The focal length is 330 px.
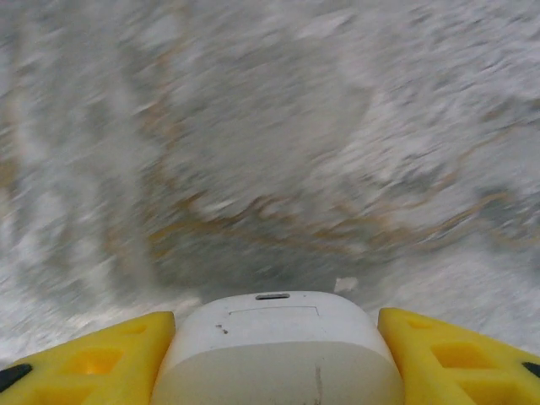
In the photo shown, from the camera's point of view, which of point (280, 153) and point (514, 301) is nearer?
point (280, 153)

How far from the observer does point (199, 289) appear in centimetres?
10.9

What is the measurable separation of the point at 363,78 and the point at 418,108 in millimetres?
19

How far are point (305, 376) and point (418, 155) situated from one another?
0.071 m

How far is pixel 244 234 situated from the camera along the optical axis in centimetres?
10.4

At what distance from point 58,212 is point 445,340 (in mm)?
109

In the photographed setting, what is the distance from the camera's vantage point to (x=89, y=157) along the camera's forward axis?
0.309 ft

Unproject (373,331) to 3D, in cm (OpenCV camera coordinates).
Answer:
(2.4, 3.0, 7.7)

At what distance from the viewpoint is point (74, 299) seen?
0.352ft

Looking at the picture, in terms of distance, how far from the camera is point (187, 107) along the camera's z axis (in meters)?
0.092

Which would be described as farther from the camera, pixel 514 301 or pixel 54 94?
pixel 514 301

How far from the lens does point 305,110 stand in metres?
0.094

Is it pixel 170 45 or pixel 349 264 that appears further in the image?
pixel 349 264

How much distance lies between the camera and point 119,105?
0.091 metres

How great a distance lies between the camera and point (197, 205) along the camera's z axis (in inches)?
3.95

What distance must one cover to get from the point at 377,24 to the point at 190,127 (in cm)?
5.9

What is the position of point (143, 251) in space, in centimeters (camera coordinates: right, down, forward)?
(-4.0, 1.5, 10.4)

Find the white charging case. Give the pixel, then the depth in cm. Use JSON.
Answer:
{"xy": [278, 338], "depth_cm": 6.8}
